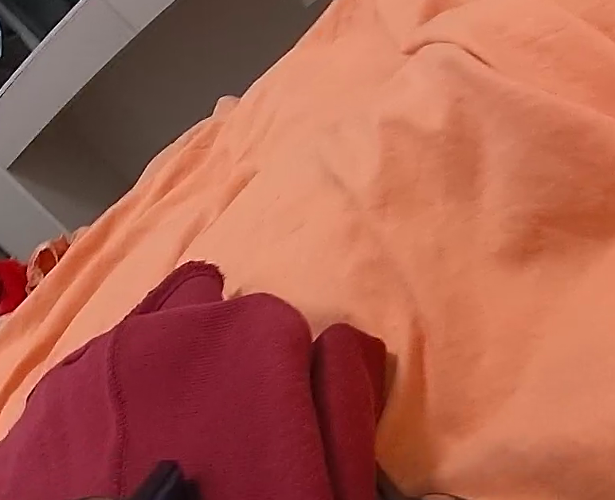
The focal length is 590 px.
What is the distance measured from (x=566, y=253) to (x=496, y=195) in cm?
3.2

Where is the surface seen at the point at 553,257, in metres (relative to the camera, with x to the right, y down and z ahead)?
(0.075, 0.000, 0.170)

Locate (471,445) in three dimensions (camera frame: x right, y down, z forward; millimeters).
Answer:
(44, 50, 146)

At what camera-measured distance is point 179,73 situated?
7.283 feet

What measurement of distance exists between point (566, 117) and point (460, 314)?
70 millimetres

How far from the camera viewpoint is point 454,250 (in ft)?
0.637

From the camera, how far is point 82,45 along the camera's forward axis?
1.659 m

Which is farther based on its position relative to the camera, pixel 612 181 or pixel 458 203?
pixel 458 203

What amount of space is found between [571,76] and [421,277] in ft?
0.278

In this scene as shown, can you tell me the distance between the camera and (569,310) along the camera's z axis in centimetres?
15.0

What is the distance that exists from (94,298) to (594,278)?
14.95 inches

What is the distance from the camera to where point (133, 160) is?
7.892ft

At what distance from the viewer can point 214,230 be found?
34.6 cm

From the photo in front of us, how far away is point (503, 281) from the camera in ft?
0.587

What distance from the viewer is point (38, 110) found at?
1.771 metres

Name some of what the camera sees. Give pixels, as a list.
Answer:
- garment (228, 419)

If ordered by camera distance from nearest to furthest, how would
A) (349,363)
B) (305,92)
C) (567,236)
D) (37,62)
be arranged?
(349,363), (567,236), (305,92), (37,62)

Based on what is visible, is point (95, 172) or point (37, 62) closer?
point (37, 62)
